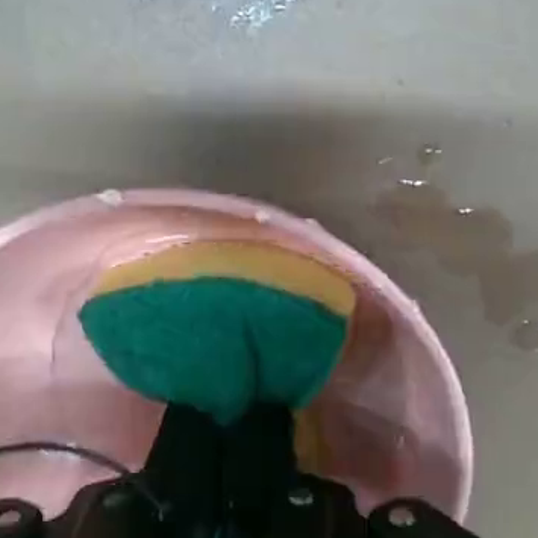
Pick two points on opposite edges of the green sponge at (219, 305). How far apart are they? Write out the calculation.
Real size: about 4.0 cm
Endpoints: (185, 403), (242, 243)
Size in the image = sqrt((242 - 185)^2 + (403 - 243)^2) = 170 px
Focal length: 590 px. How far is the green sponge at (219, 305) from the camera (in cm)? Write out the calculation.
Distance = focal length * real size / size in the image = 590 * 4.0 / 170 = 13.9 cm
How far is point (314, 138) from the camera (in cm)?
16.5
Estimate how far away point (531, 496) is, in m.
0.20
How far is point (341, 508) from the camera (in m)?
0.10
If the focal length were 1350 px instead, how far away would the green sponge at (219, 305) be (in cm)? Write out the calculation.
Distance = focal length * real size / size in the image = 1350 * 4.0 / 170 = 31.8 cm
